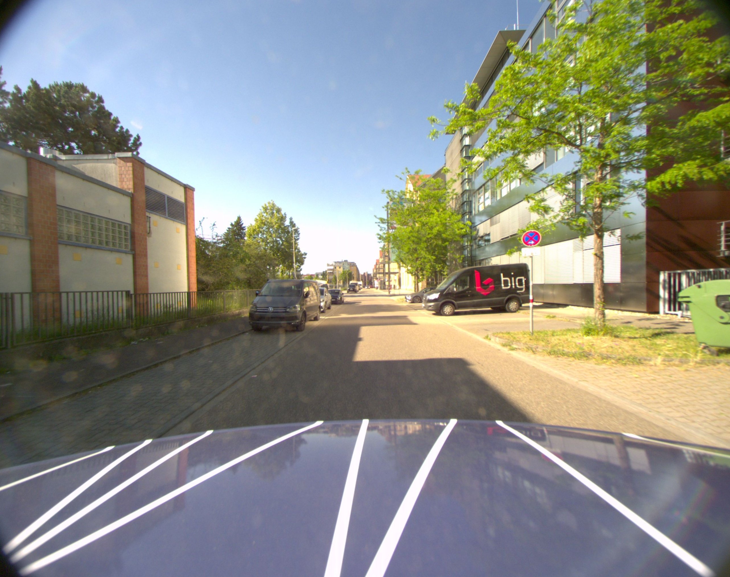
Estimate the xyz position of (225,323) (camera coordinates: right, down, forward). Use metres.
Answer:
(-6.35, 1.60, 11.94)

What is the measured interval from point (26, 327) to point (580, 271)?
1884 centimetres

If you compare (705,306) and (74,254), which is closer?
(705,306)

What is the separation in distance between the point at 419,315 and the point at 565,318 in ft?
21.3

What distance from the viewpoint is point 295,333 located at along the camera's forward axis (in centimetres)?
984

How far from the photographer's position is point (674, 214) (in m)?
9.41

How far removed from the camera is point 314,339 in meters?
8.72

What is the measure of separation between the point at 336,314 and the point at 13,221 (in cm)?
1244

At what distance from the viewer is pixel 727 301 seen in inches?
175

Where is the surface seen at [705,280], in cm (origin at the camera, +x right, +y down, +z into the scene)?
(1076, -27, 814)

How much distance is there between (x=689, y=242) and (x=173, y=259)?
2021cm

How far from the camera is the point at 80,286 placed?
7589 mm

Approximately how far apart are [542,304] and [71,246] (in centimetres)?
2061

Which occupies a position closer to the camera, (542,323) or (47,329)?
(47,329)

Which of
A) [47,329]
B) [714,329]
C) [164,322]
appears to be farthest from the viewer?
[164,322]

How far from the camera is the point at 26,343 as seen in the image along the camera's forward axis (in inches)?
204

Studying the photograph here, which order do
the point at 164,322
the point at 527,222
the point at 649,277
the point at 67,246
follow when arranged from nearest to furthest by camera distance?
the point at 67,246
the point at 164,322
the point at 649,277
the point at 527,222

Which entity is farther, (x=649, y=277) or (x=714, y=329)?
(x=649, y=277)

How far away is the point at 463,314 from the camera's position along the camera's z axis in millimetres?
14207

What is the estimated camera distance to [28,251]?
639cm

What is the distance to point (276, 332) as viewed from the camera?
10.2 meters

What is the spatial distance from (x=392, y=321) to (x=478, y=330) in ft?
13.2

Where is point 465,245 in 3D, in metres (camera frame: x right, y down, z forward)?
(10.31, -4.39, 26.50)
